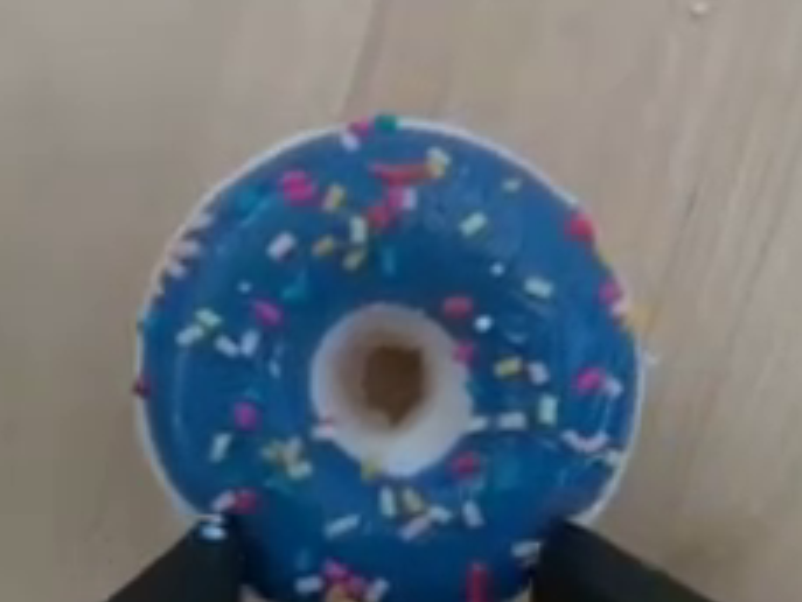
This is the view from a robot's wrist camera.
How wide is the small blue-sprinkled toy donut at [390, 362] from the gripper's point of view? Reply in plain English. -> 0.042 m, roughly.
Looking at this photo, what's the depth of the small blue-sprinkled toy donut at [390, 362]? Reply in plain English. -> The small blue-sprinkled toy donut at [390, 362] sits about 0.103 m away.
